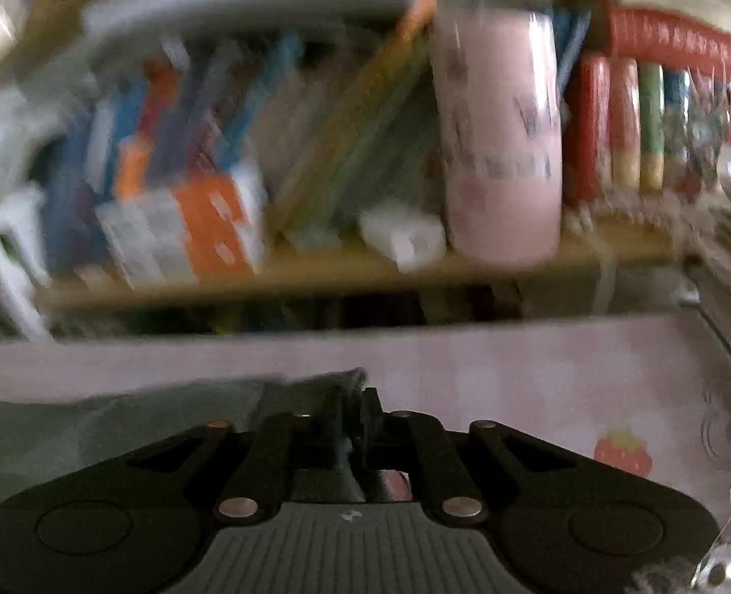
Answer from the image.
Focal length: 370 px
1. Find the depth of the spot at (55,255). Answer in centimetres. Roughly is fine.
about 36 cm
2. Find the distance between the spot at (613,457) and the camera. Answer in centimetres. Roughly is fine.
about 16 cm
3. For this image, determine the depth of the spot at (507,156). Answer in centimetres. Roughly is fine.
about 20 cm
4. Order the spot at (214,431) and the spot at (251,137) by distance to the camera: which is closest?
the spot at (214,431)
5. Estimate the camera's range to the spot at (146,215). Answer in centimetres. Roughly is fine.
about 27 cm
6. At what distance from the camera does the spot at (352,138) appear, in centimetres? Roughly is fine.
about 28 cm
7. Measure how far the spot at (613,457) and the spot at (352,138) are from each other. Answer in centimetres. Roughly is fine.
about 28 cm
